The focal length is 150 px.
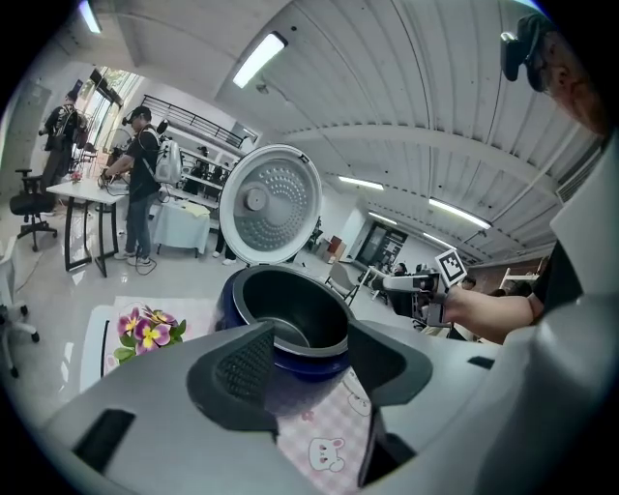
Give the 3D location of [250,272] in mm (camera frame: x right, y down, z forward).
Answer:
(-113, 44, 279)

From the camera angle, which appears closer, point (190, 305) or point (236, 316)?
point (236, 316)

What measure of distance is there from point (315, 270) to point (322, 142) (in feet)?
9.92

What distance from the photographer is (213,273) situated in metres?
1.74

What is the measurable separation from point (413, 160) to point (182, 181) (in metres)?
4.32

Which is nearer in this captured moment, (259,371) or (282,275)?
(259,371)

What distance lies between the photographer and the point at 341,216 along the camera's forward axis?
475.8 cm

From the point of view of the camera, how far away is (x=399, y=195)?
3382 millimetres

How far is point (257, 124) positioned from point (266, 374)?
4.14 metres

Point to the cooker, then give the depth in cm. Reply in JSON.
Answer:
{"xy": [285, 318], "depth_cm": 36.1}

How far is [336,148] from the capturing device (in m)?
2.80

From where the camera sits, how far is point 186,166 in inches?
80.42

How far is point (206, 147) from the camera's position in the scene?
2.32 m

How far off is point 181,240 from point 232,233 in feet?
6.39

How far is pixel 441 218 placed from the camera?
3.10m

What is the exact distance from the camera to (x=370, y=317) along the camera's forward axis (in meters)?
2.55

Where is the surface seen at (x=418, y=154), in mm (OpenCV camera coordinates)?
(1757, -1533, 1754)

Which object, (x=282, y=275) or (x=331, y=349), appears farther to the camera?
(x=282, y=275)
